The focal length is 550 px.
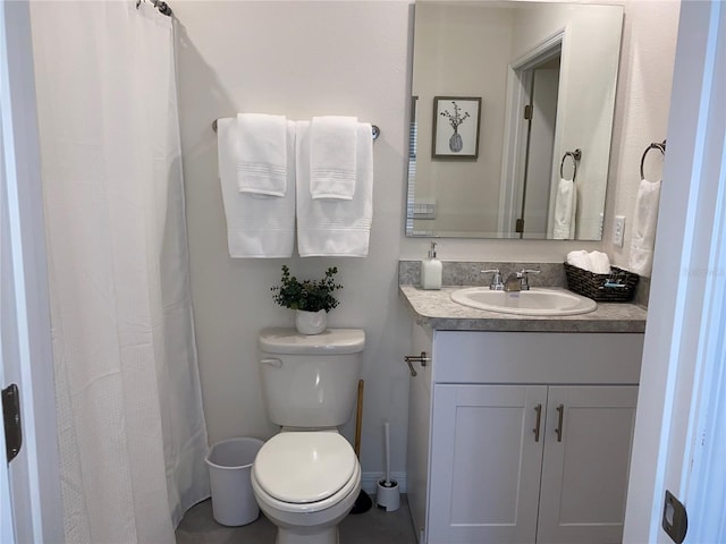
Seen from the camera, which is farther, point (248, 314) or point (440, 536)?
point (248, 314)

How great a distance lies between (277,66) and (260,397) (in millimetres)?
1348

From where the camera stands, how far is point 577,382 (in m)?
1.79

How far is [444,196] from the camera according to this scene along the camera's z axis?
2.21 m

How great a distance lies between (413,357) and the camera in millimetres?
2031

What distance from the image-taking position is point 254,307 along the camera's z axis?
2.27m

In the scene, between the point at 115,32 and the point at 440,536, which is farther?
the point at 440,536

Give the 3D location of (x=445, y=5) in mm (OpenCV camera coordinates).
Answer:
(313, -1018, 2096)

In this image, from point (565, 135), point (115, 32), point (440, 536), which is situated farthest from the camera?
point (565, 135)

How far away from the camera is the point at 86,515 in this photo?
136 centimetres

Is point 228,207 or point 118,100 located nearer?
point 118,100

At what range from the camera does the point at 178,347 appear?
7.07ft

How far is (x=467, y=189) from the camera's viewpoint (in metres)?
2.21

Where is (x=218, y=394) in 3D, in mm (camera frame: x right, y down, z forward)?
(-613, 522, 2332)

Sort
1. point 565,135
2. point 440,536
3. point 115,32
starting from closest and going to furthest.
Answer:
1. point 115,32
2. point 440,536
3. point 565,135

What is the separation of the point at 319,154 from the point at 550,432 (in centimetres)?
124

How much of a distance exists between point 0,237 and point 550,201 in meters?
2.00

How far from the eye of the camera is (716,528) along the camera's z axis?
0.64m

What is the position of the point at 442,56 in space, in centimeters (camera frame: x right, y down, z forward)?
(31, -83, 212)

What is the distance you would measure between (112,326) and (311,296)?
0.81 m

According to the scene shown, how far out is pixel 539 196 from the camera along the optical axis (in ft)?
7.34

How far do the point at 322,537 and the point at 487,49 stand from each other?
73.7 inches

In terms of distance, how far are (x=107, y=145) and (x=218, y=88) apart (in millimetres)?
732
